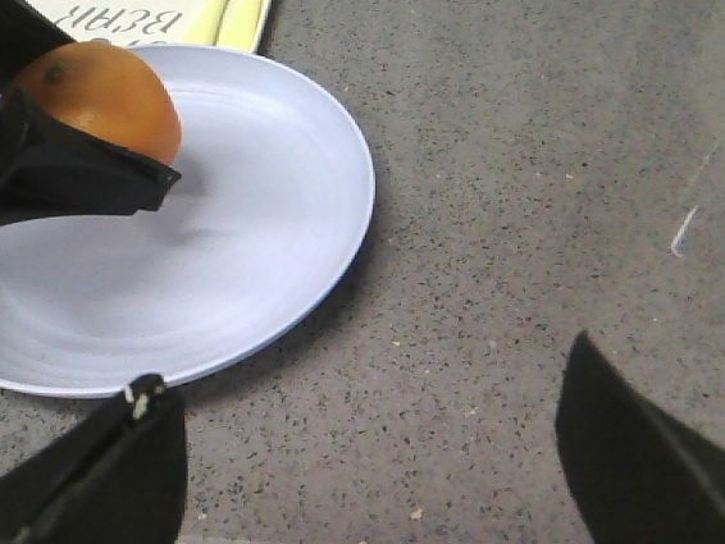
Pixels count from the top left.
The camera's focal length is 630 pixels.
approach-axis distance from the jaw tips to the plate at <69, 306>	16 centimeters
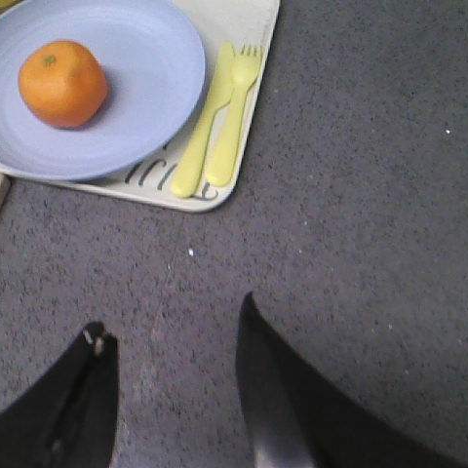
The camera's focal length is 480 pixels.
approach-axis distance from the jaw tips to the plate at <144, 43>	40 centimeters
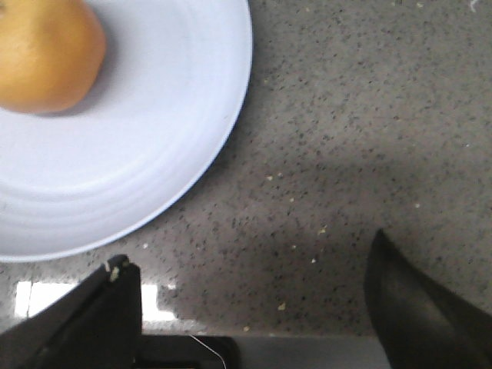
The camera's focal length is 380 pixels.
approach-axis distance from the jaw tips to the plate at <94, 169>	11 centimeters
